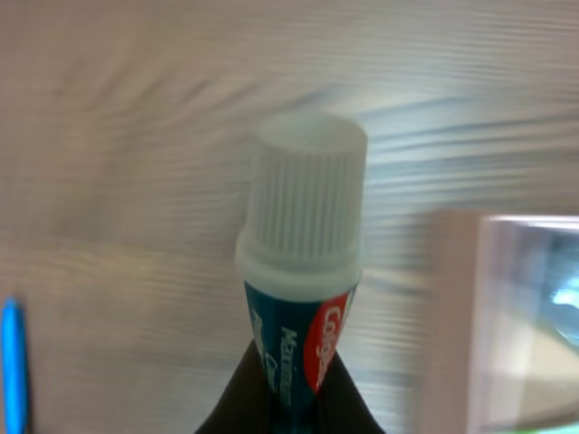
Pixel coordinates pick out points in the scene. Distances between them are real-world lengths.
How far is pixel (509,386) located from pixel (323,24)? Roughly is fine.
about 28 centimeters

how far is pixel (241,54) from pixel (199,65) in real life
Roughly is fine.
about 3 centimeters

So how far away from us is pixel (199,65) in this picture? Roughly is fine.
about 27 centimeters

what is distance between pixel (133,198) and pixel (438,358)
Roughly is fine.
about 24 centimeters

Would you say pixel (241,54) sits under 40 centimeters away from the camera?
yes

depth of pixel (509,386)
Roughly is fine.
about 27 centimeters

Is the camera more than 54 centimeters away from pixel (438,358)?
no

